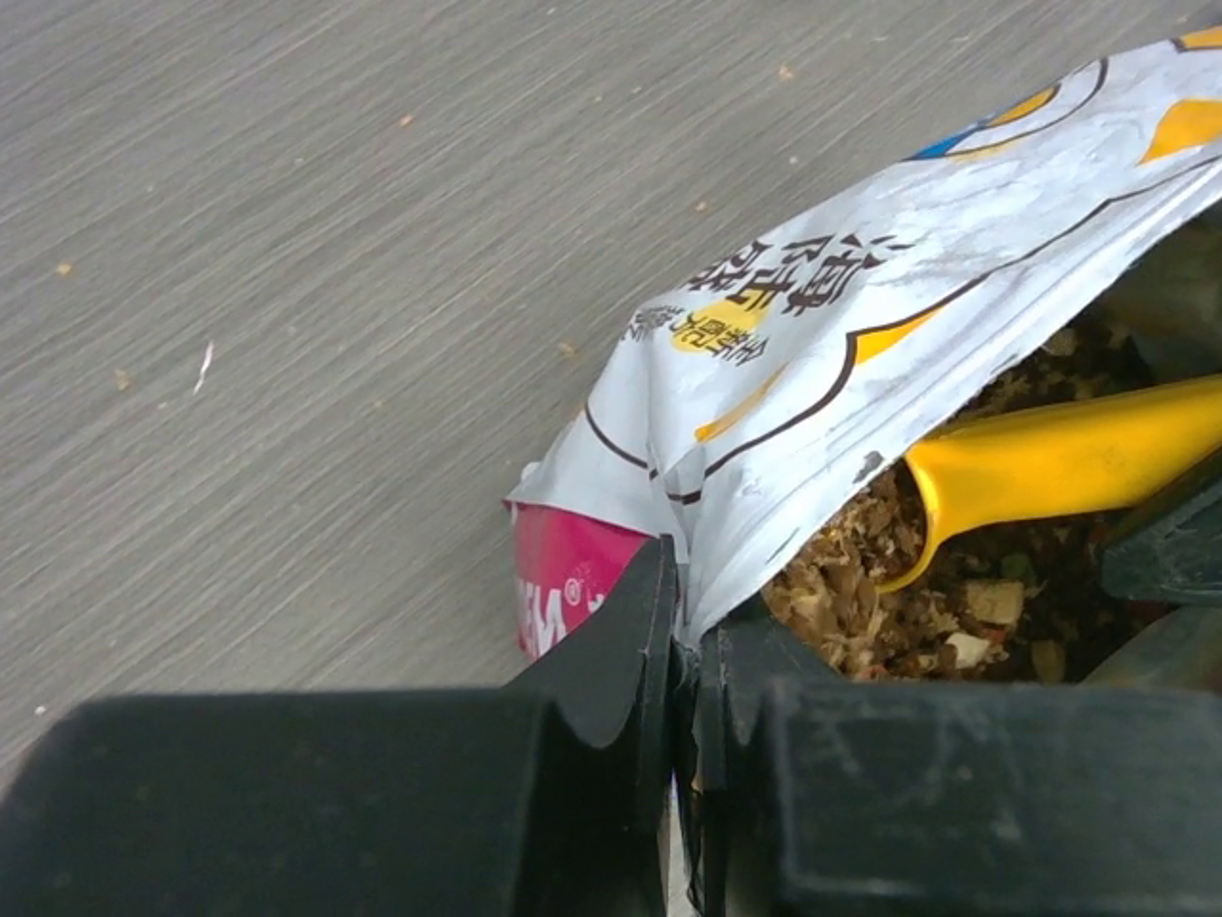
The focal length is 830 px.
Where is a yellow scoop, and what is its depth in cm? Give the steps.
Location: (1060, 459)
Edge pixels: (1092, 399), (1130, 503)
Span in the image = √((1130 − 1092)² + (503 − 399)²) = 111 px
True span ≈ 2.4 cm
Depth = focal length × true span / span in the image = 830 × 2.4 / 111 = 17.9 cm
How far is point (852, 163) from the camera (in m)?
0.446
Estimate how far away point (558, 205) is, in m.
0.419
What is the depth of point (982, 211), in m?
0.141
